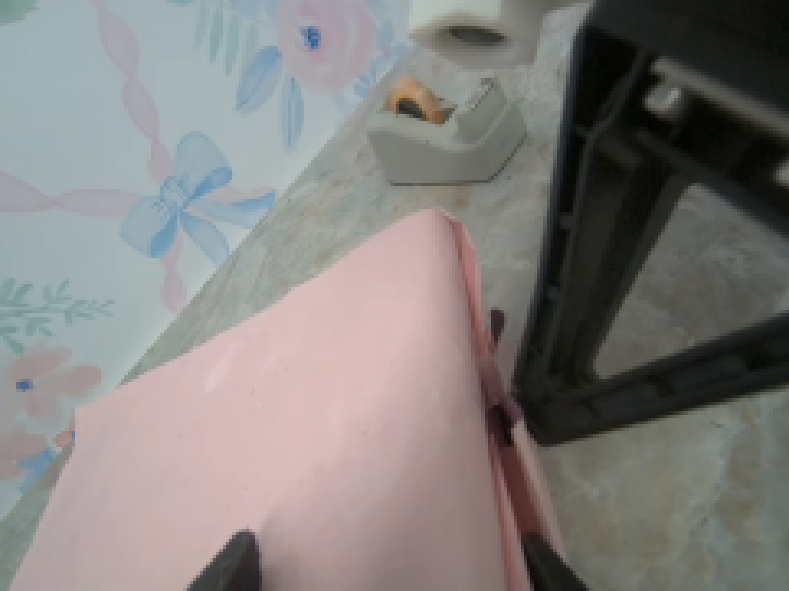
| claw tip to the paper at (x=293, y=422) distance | 1.8 in |
